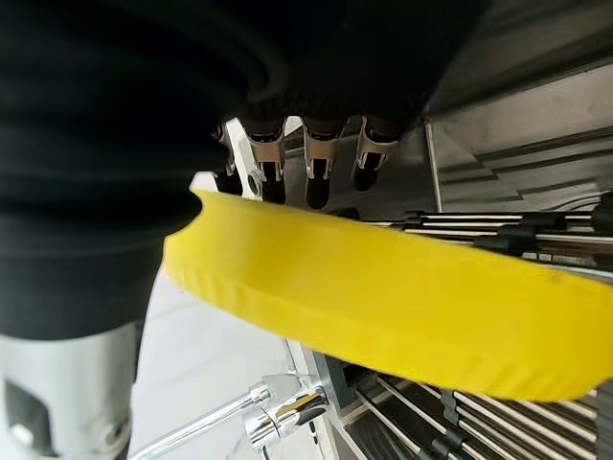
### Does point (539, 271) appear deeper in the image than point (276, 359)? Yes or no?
no

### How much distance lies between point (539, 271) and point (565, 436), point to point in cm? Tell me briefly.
~21.2 centimetres

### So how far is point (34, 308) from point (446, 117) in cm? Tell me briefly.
roughly 42.9 centimetres

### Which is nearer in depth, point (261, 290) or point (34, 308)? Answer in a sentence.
That would be point (34, 308).

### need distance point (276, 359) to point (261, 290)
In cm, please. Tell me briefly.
Close to 39.8 centimetres.

